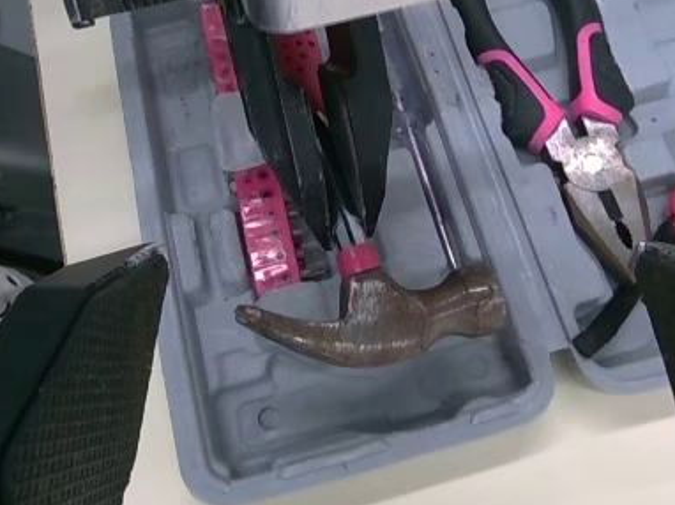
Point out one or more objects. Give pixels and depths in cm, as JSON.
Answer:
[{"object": "pink-handled pliers", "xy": [587, 152], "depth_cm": 24.2}]

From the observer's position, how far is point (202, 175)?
0.25 metres

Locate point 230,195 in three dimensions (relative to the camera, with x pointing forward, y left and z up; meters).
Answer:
(0.249, 0.038, 0.021)

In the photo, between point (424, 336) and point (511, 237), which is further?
point (511, 237)

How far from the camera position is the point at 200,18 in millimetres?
275

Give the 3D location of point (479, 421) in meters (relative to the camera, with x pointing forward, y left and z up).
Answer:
(0.213, -0.043, -0.051)

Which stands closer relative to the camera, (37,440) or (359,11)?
(37,440)

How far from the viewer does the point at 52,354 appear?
2.64 inches

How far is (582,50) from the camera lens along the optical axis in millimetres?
252

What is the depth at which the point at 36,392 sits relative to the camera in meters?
0.06

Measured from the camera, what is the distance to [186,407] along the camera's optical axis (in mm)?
221

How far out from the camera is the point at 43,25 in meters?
0.29

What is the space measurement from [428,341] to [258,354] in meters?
0.06

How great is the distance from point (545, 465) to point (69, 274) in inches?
7.12

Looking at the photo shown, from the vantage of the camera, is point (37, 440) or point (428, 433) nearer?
point (37, 440)

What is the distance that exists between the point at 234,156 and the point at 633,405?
0.16 meters

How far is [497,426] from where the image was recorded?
21.3 centimetres

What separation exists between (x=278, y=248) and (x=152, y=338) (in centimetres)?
13.9
